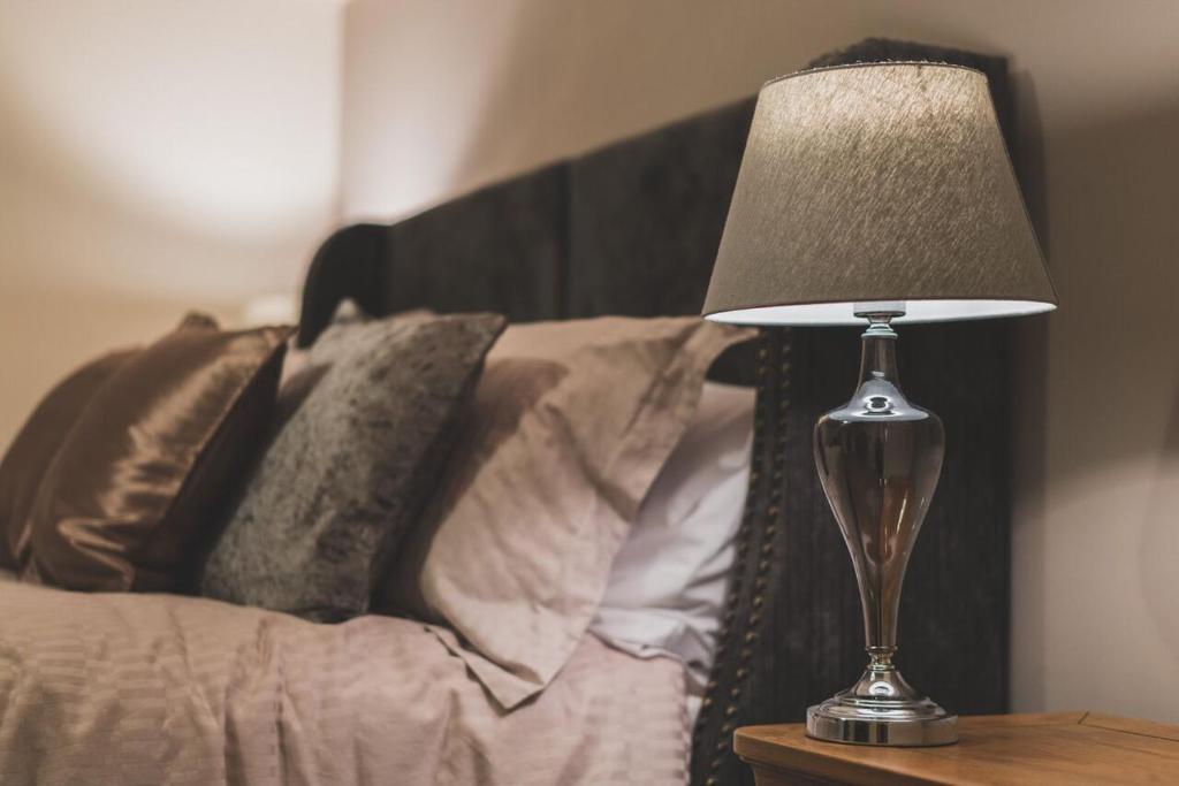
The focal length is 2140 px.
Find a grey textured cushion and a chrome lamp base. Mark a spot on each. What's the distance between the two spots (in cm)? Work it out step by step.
Grey textured cushion: at (348, 463), depth ≈ 248.8 cm
Chrome lamp base: at (881, 536), depth ≈ 197.7 cm
Difference across the image ≈ 55.3 cm
Depth difference = 248.8 − 197.7 = 51.1 cm
Straight-line distance = √(difference across the image² + depth difference²) = √(55.3² + 51.1²) = 75.3 cm
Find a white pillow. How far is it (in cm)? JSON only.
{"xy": [684, 542], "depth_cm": 244.4}
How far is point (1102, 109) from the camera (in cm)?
229.9
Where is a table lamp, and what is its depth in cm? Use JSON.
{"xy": [879, 260], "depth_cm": 186.3}
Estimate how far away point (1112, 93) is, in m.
2.286
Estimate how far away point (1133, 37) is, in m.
2.264
